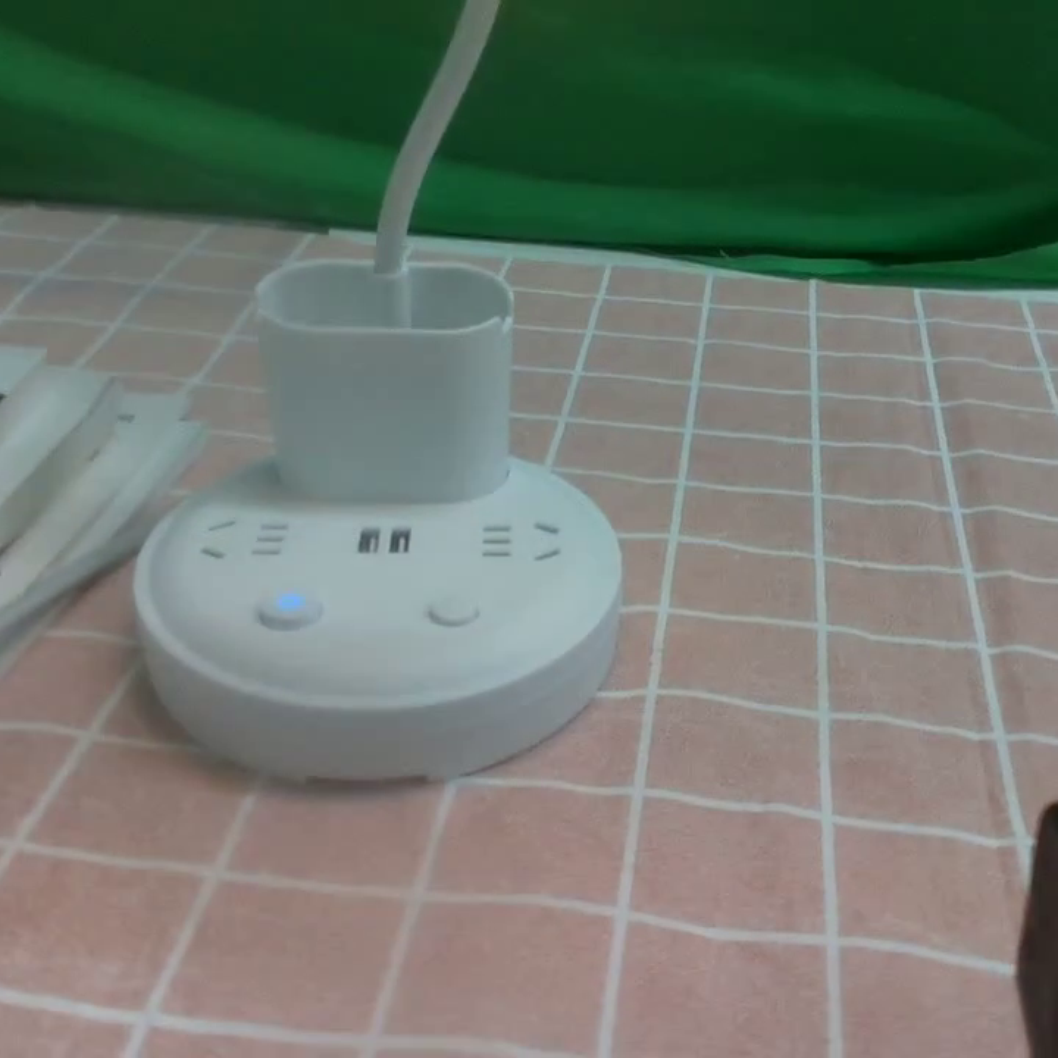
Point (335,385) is 2.6 inches above the table.
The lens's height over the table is 9.6 inches.
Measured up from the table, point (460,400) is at 2.4 inches.
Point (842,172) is 1.4 inches above the table.
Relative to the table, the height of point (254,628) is 1.1 inches.
